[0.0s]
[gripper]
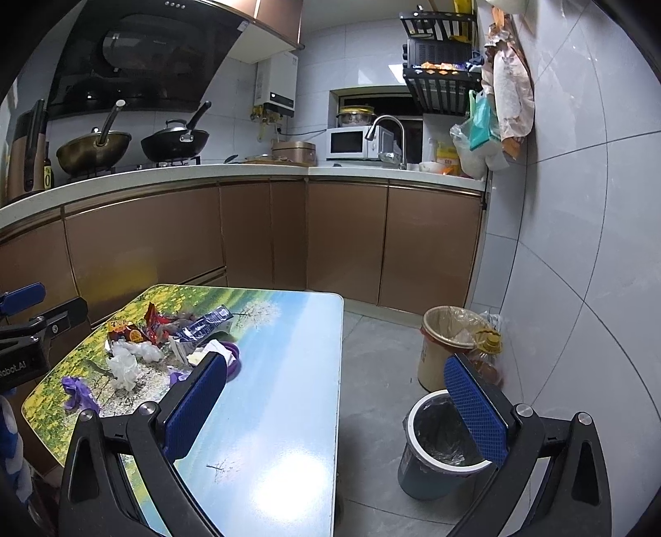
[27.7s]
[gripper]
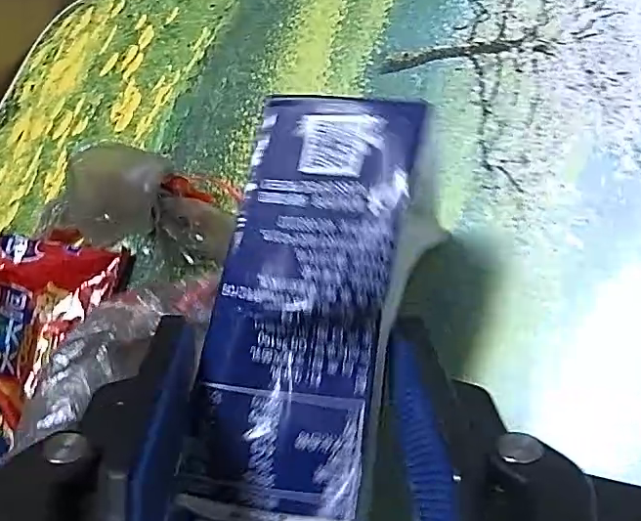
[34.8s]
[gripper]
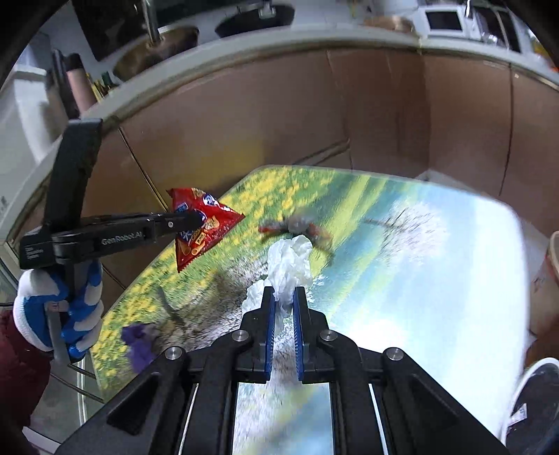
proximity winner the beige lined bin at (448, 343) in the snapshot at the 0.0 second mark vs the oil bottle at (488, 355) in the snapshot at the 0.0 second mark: The oil bottle
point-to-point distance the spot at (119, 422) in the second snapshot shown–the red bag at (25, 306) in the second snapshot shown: 14.9 cm
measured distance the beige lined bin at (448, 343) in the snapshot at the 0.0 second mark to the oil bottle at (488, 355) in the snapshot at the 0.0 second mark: 15.2 cm
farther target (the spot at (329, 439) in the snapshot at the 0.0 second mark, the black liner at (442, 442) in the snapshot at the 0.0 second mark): The black liner at (442, 442) in the snapshot at the 0.0 second mark
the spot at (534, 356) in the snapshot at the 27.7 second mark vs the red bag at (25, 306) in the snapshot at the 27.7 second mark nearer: The spot at (534, 356) in the snapshot at the 27.7 second mark
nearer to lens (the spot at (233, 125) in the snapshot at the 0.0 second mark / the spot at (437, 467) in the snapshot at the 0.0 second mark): The spot at (437, 467) in the snapshot at the 0.0 second mark
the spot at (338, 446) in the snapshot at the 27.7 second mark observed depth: 10.1 cm
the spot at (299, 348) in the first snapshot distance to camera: 43.9 cm
